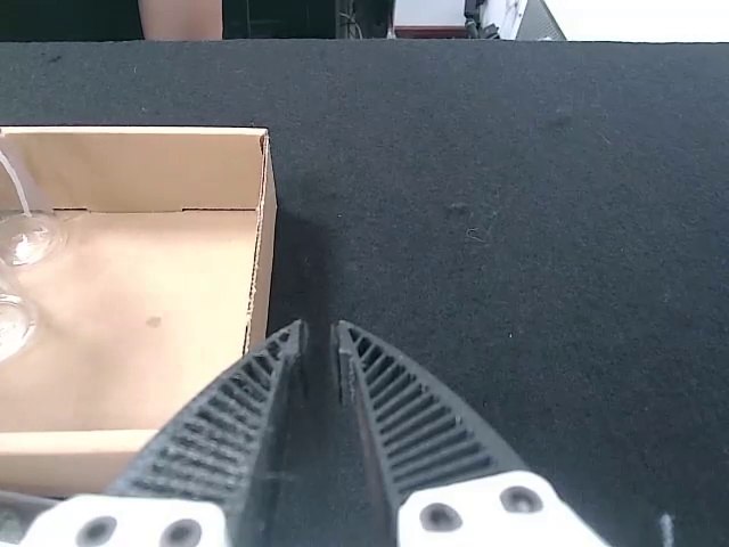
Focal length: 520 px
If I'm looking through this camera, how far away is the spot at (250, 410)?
Depth: 0.105 meters.
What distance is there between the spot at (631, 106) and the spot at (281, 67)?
Roughly 0.231 meters in a straight line.
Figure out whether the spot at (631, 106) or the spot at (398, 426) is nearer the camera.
Looks like the spot at (398, 426).
